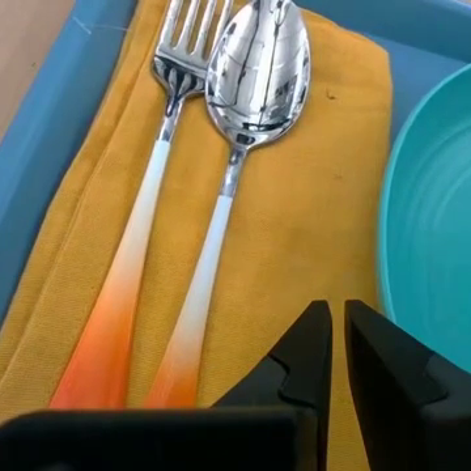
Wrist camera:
**If this photo were rotated 90 degrees counterclockwise, would the cream utensil handle seen at x=94, y=380 be below or above the spoon seen at x=259, y=63? Return JSON.**
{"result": "below"}

**If the spoon seen at x=259, y=63 were exchanged with the cream utensil handle seen at x=94, y=380, would the spoon seen at x=259, y=63 have to travel leftward in the camera's view? Return JSON.**
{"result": "yes"}

**Scanning this photo from top to bottom, which do you reach first, the cream utensil handle seen at x=94, y=380 or the spoon seen at x=259, y=63? Return JSON.**
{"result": "the spoon"}

**Picture a shutter sliding down over the image from the top. Which gets covered first: the cream utensil handle seen at x=94, y=380 or the spoon seen at x=259, y=63? Return JSON.**
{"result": "the spoon"}

